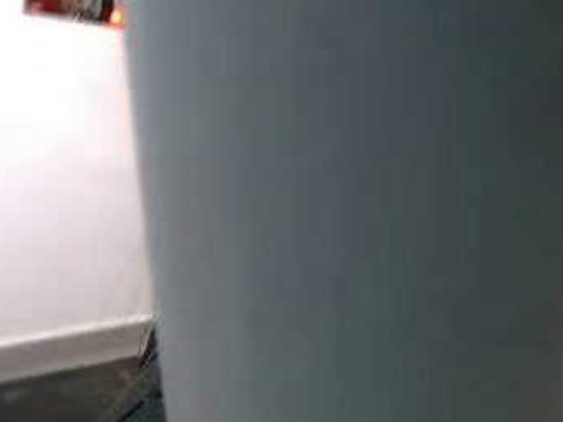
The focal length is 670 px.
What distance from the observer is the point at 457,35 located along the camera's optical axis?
41 mm

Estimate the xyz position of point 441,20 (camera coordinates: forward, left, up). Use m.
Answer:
(0.041, -0.010, 0.012)

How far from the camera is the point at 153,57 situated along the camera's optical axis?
0.173ft

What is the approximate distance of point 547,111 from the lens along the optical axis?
42 millimetres

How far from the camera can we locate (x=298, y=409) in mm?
53

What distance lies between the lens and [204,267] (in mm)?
54

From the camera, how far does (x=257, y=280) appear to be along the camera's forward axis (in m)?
0.051

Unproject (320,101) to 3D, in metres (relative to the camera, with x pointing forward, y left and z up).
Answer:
(0.046, -0.003, 0.007)

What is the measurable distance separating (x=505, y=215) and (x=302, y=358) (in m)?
0.019

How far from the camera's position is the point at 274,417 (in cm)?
5.4

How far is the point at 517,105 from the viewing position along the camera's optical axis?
42 millimetres

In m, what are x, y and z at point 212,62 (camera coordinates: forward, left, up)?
(0.049, 0.005, 0.011)

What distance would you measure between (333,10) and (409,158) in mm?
11

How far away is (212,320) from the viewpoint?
0.181 feet
